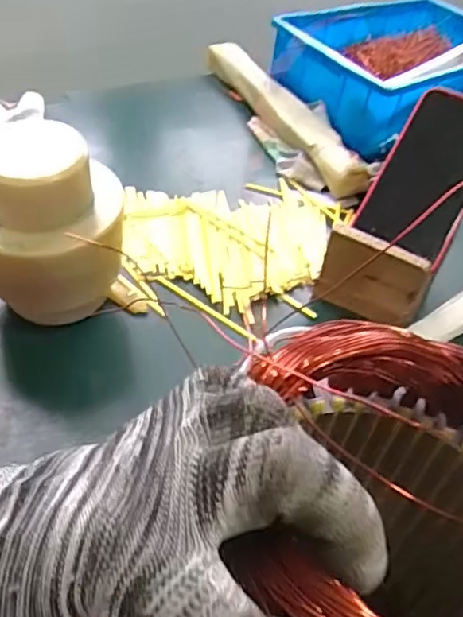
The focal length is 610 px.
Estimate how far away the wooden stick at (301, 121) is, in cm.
69.2
